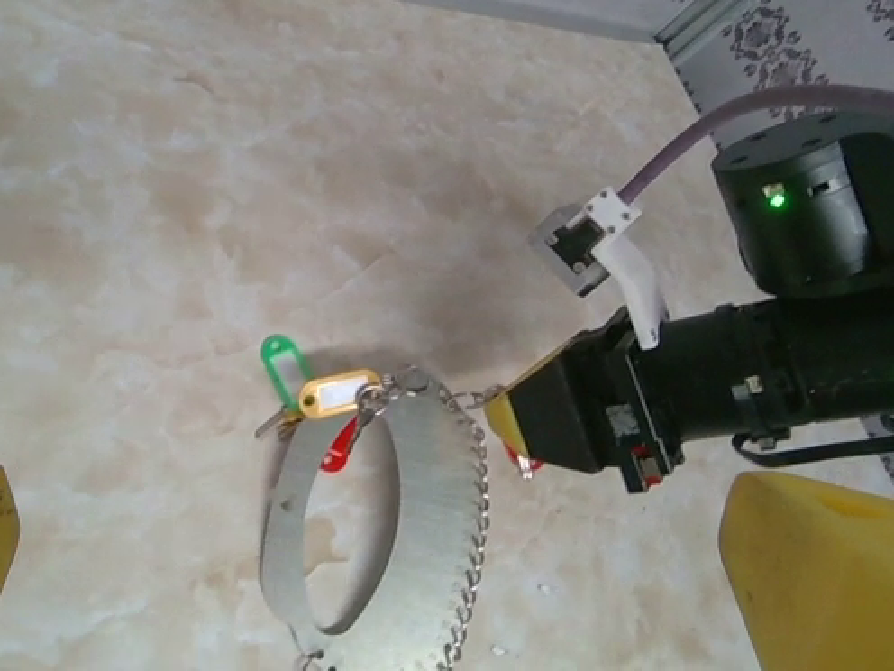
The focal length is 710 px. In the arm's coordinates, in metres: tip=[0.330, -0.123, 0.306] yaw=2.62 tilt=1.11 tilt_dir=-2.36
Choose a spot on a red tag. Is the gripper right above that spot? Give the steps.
Red tag: at (336, 455)
Where the gripper would land: (51, 643)
Gap right in the image ≈ 0.129 m
Gap up in the image ≈ 0.100 m
Image right, in the arm's axes = (cos(yaw), sin(yaw)) = (cos(2.62), sin(2.62)) = (-0.867, 0.498)
Image up, in the arm's axes = (-sin(yaw), cos(yaw)) = (-0.498, -0.867)
Move = gap right · image right + gap up · image up = 0.129 · (-0.867, 0.498) + 0.100 · (-0.498, -0.867) = (-0.162, -0.022) m
Goal = tip + move = (0.330, -0.123) + (-0.162, -0.022) = (0.168, -0.145) m
Length of the move = √((-0.162)² + (-0.022)²) = 0.163 m
Lined up (within 0.02 m)? 0.163 ≥ 0.02, so no
